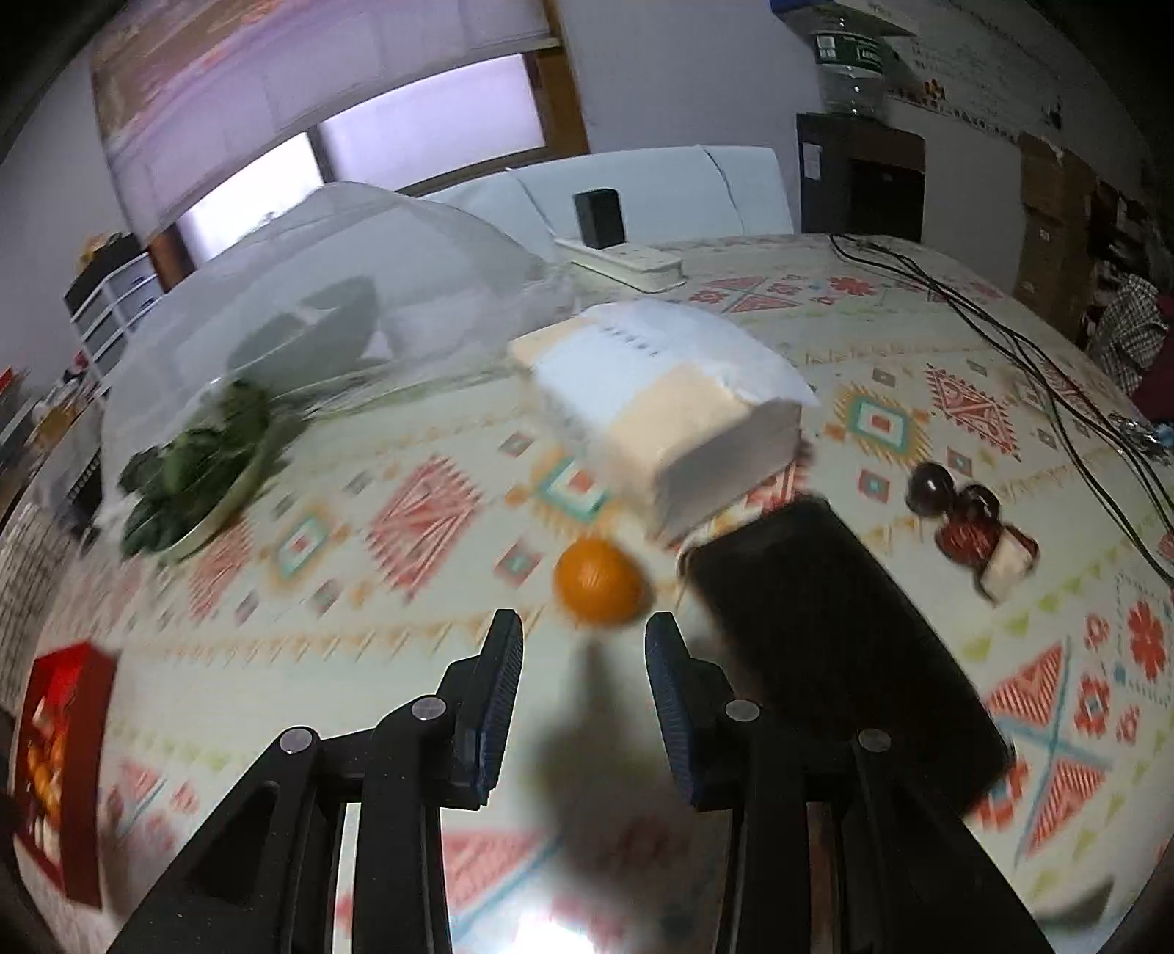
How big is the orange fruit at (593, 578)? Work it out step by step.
True size ≈ 3.5 cm
Endpoints: (565, 550), (633, 618)
Size in the image = sqrt((633 - 565)^2 + (618 - 550)^2) = 96 px
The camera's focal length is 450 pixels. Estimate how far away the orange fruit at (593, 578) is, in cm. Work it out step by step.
Distance = focal length * true size / size in the image = 450 * 3.5 / 96 = 16.4 cm
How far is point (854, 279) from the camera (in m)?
0.365
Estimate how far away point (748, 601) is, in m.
0.158
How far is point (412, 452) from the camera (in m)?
0.284
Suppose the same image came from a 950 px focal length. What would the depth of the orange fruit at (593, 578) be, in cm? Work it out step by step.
Distance = focal length * true size / size in the image = 950 * 3.5 / 96 = 34.6 cm
